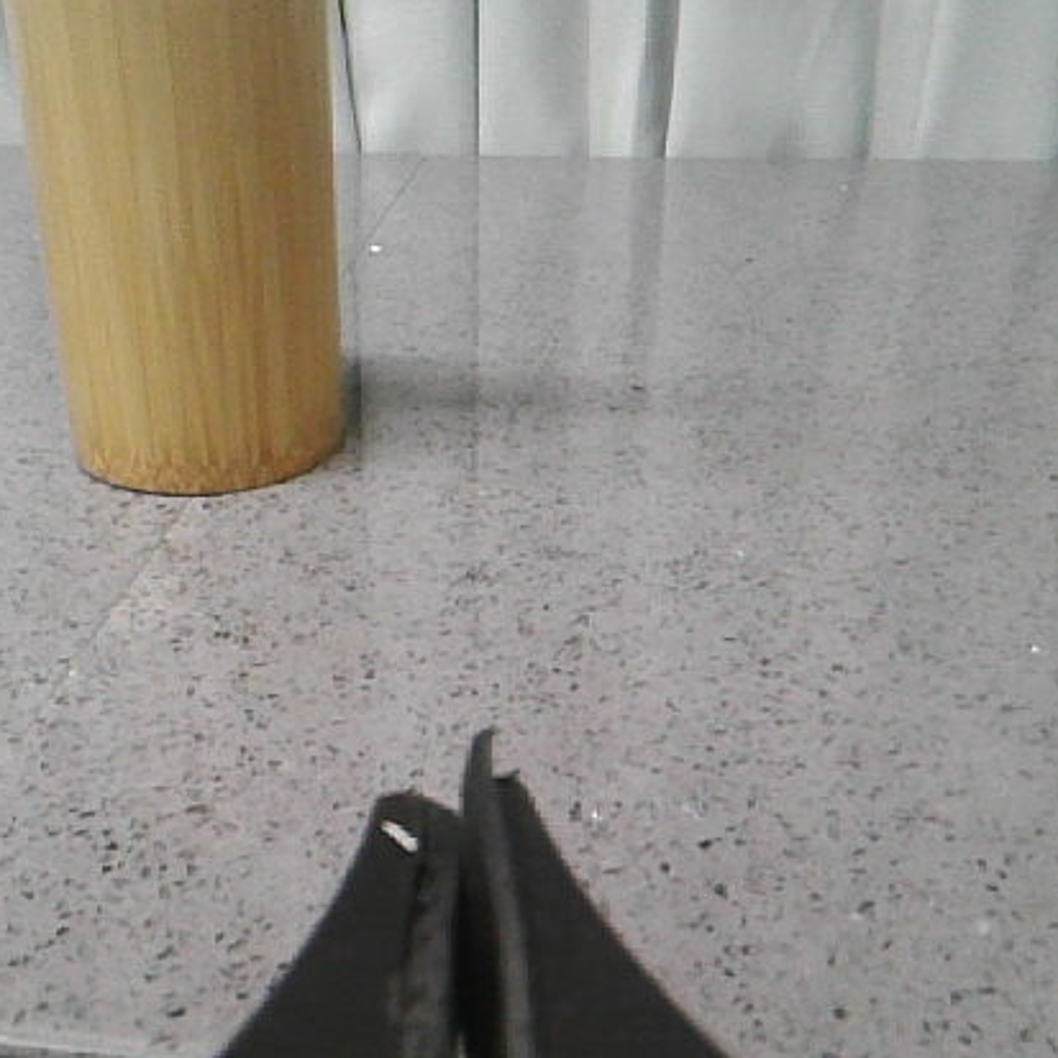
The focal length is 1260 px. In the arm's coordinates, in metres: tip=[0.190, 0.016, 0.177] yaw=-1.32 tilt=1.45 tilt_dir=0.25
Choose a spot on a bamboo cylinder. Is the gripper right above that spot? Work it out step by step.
Bamboo cylinder: pixel (172, 78)
Where the gripper would land: below the image
Error right in the image: about -0.062 m
Error up in the image: about 0.225 m
Image right, in the arm's axes = (cos(yaw), sin(yaw)) = (cos(-1.32), sin(-1.32)) = (0.248, -0.969)
Image up, in the arm's axes = (-sin(yaw), cos(yaw)) = (0.969, 0.248)
Move = error right * image right + error up * image up = -0.062 * (0.248, -0.969) + 0.225 * (0.969, 0.248) = (0.203, 0.116) m
Goal = tip + move = (0.190, 0.016) + (0.203, 0.116) = (0.393, 0.132) m
Length of the move = sqrt(0.203^2 + 0.116^2) = 0.234 m
Lined up (within 0.02 m)? 0.234 >= 0.02, so no
